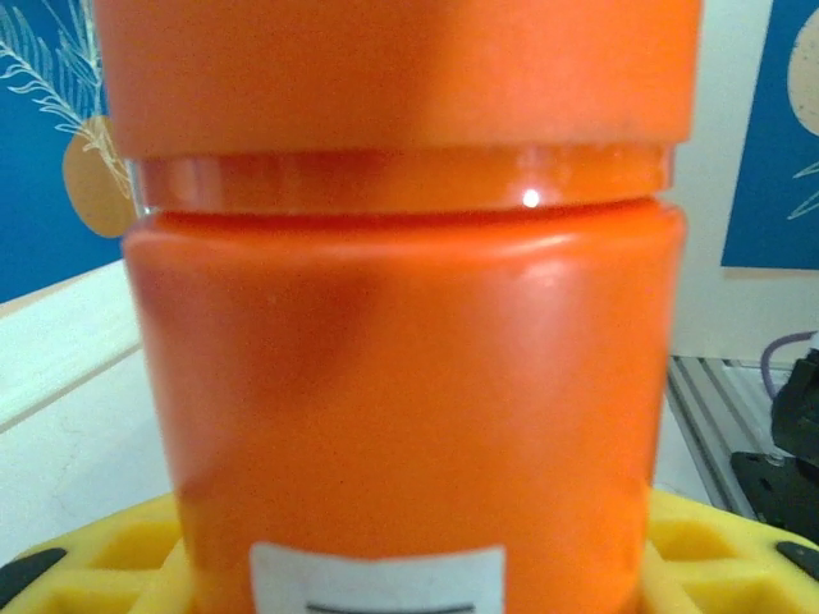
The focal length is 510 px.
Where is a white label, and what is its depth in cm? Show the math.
Position in the image: (378, 578)
Opposite edges: (251, 578), (504, 578)
Apparent span = 504 − 251 = 253 px
Real span ≈ 2.7 cm
Distance = focal length × real span ÷ apparent span = 510 × 2.7 ÷ 253 = 5.4 cm
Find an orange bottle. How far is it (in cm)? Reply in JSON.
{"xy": [410, 384], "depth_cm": 4.6}
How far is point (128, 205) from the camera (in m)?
0.72
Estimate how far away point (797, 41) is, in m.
0.51
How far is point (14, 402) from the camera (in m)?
0.57
